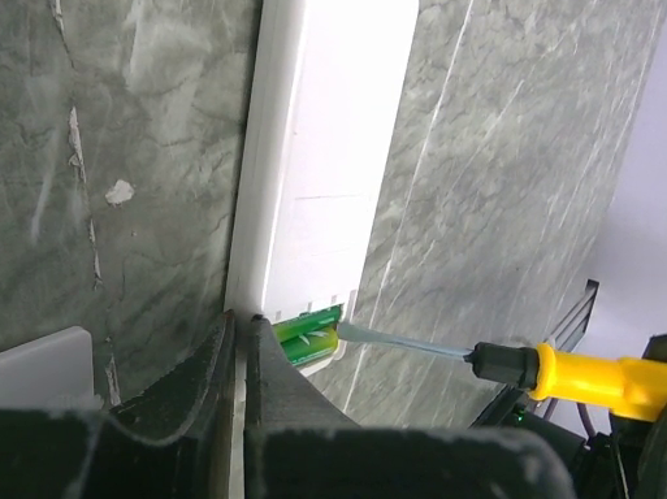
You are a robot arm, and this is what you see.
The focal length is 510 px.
Current distance from fingertips to the yellow screwdriver handle, in millimetres?
=> 122 millimeters
